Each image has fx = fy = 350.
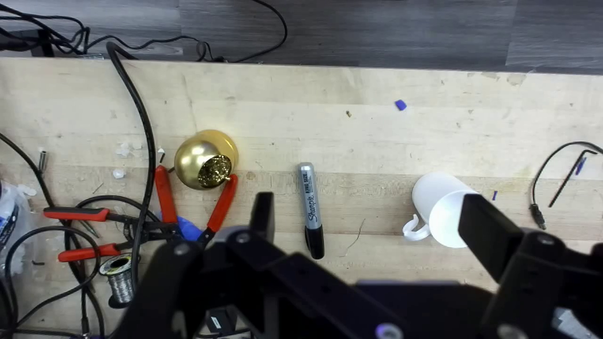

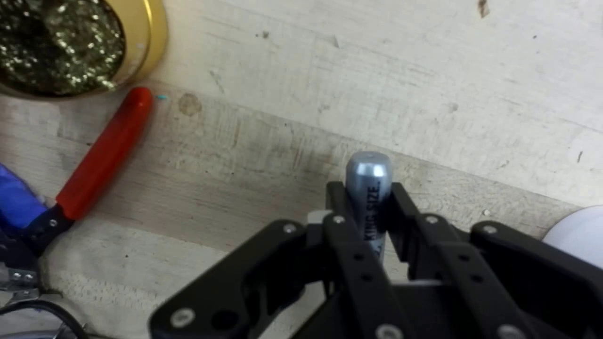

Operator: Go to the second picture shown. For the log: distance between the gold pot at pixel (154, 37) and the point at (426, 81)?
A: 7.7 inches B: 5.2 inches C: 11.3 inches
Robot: B
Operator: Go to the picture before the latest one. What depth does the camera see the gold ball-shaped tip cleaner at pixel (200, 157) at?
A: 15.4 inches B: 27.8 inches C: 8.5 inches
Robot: A
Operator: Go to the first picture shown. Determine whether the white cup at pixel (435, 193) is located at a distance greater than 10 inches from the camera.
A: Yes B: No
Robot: A
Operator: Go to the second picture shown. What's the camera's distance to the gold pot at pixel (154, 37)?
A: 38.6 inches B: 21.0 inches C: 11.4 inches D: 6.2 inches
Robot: D
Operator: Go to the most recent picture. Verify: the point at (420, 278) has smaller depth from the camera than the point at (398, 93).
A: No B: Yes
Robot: B
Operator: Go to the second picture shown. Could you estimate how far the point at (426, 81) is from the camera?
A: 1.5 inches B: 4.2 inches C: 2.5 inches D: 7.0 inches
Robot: D
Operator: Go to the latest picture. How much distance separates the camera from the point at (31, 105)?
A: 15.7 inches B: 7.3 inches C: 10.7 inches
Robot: B
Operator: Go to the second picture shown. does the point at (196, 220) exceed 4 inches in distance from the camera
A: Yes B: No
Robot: A
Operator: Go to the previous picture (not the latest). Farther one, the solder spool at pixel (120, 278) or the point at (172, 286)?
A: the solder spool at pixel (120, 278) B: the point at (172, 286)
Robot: A
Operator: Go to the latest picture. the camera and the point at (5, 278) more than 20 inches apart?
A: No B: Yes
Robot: A
